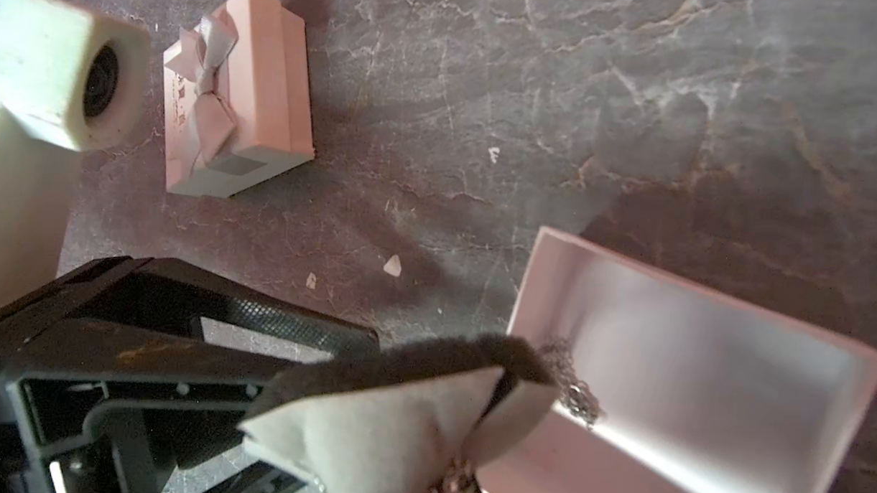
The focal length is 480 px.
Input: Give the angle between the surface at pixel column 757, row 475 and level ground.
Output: Approximately 1°.
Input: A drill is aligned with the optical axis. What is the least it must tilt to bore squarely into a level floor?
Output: Approximately 32°.
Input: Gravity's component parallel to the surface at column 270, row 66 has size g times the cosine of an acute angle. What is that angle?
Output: Approximately 1°.
